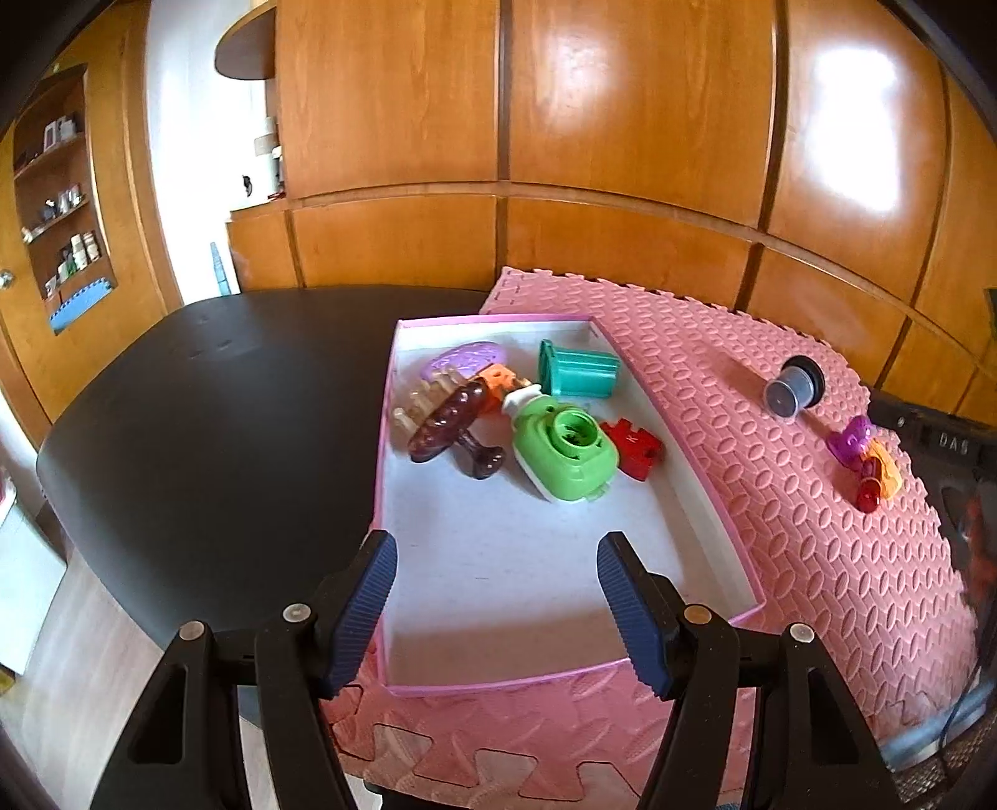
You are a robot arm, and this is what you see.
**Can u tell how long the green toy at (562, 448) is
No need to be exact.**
8 cm

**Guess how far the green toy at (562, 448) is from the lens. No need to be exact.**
20 cm

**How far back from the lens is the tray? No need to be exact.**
18 cm

